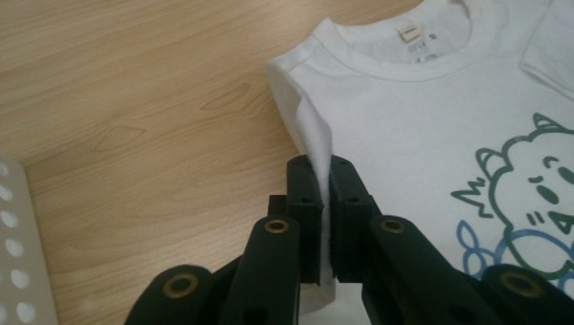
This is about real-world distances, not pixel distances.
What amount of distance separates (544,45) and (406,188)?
0.167 metres

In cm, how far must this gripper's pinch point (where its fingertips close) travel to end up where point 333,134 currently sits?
7.9

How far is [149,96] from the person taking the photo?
196mm

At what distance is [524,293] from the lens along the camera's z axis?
54 mm

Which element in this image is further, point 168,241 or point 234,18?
point 234,18

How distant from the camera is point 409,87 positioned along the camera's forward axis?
8.12 inches

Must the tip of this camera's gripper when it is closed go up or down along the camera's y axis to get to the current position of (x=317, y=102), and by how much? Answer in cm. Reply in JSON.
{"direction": "up", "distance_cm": 4.7}

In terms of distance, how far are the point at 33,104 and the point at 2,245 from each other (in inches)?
4.18

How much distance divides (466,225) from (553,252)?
0.159 ft

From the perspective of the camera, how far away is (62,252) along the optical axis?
0.153 meters

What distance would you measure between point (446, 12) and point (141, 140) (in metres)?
0.255

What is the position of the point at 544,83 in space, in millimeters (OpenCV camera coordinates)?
(189, -58, 214)

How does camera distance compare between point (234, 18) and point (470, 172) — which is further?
point (234, 18)

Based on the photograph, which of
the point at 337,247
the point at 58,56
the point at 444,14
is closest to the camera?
the point at 337,247

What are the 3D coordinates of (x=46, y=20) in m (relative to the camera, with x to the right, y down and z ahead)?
(-0.181, -0.106, 0.219)

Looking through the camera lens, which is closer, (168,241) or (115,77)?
(168,241)

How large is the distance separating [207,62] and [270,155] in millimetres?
85

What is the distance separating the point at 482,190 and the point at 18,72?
31.3 centimetres

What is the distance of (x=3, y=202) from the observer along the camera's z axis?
13.8cm

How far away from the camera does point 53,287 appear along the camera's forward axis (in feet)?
0.480

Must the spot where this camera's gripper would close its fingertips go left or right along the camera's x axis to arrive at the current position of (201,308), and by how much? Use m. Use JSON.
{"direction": "left", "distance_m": 0.025}

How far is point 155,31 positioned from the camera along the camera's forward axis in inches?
8.63

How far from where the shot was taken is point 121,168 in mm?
174

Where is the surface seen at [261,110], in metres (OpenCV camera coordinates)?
(-0.017, -0.035, 0.195)

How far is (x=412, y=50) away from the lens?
22.0 centimetres

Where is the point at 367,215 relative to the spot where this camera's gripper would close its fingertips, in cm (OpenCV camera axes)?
(1.1, 0.6, -3.7)

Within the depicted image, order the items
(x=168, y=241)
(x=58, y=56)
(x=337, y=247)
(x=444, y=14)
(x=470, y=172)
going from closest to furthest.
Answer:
1. (x=337, y=247)
2. (x=168, y=241)
3. (x=470, y=172)
4. (x=58, y=56)
5. (x=444, y=14)
